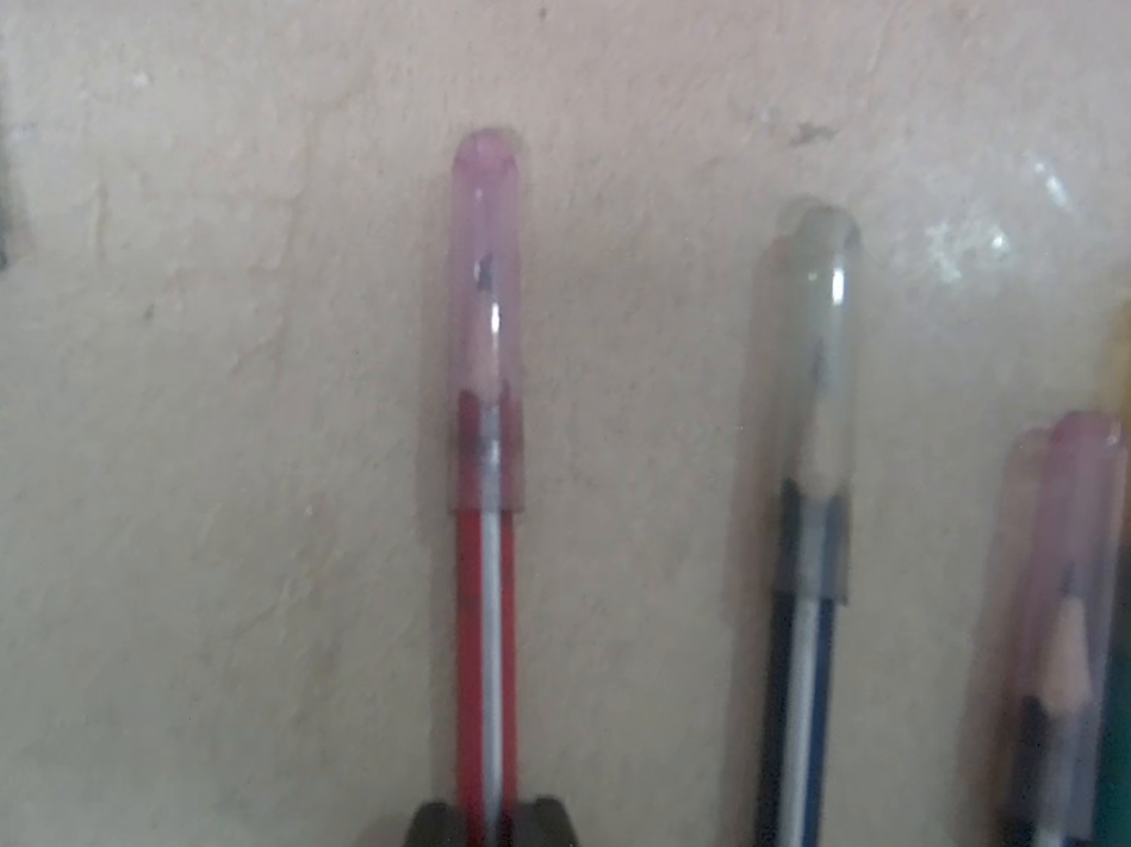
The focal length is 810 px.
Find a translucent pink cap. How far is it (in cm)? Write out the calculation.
Position in the image: (483, 245)
Edge pixels: (482, 130), (487, 509)
Apparent size = sqrt((487 - 482)**2 + (509 - 130)**2) = 379 px
Physical size ~ 5.0 cm
Distance from the camera = focal length * physical size / apparent size = 810 * 5.0 / 379 = 10.7 cm
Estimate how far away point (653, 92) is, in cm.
11.7
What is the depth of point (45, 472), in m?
0.107
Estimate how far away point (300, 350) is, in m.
0.110
